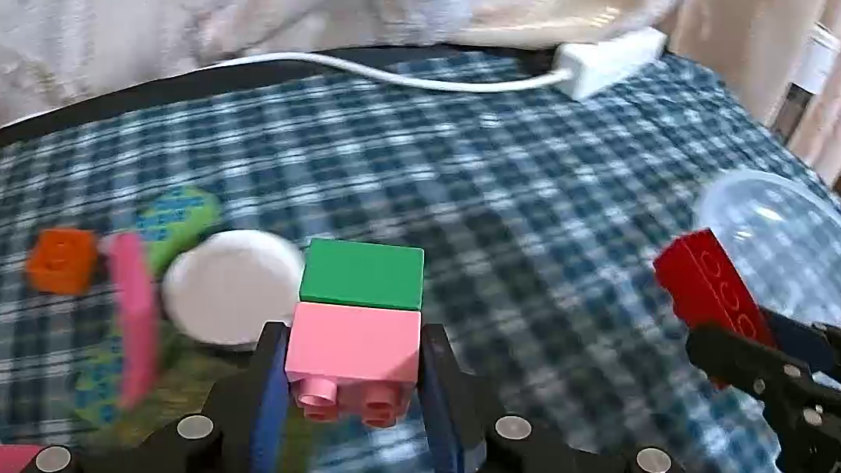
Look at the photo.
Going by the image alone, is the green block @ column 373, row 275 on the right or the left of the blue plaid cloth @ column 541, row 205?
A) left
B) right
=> A) left
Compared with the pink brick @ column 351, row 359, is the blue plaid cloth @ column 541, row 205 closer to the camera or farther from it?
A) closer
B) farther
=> B) farther
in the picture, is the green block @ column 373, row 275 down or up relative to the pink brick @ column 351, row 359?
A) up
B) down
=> A) up
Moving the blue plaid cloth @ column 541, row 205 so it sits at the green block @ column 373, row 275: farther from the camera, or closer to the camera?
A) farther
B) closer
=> B) closer
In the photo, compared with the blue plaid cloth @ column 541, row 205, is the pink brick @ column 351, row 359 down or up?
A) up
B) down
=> B) down
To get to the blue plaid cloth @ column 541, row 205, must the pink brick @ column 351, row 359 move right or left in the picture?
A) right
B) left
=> A) right
